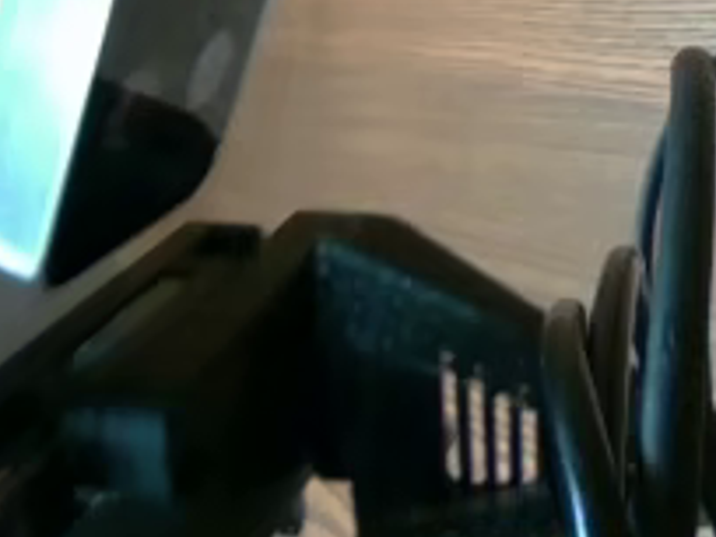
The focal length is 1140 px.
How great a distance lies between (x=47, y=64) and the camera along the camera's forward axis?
118 mm

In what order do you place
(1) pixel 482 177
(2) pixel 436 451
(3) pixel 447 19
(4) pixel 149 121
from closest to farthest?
(4) pixel 149 121, (2) pixel 436 451, (1) pixel 482 177, (3) pixel 447 19

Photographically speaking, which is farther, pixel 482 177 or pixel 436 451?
pixel 482 177

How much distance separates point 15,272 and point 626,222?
0.273 m

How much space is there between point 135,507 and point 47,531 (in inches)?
1.01

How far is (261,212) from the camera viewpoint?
2.332ft

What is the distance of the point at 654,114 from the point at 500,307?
0.205 meters

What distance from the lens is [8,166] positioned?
0.124 meters

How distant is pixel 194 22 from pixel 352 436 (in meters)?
0.084

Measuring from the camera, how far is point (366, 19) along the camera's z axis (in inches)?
23.07

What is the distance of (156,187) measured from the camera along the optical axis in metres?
0.144

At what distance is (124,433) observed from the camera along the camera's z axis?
0.148m

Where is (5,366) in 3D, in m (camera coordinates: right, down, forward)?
(-0.043, 0.013, 0.158)

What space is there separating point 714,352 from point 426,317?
172 mm

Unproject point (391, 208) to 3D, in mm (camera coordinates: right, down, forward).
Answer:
(18, -27, 543)

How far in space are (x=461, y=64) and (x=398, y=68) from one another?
6.4cm

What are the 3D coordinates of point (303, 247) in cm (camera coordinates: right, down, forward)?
(-0.7, -0.3, 18.6)

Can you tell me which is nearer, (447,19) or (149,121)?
(149,121)

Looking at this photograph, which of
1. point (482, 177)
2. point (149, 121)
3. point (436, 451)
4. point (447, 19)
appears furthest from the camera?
point (447, 19)

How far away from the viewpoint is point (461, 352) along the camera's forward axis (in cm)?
17.9

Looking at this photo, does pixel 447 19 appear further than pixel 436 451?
Yes

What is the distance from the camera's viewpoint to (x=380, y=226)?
192 millimetres

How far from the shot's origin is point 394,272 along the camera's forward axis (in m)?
0.182
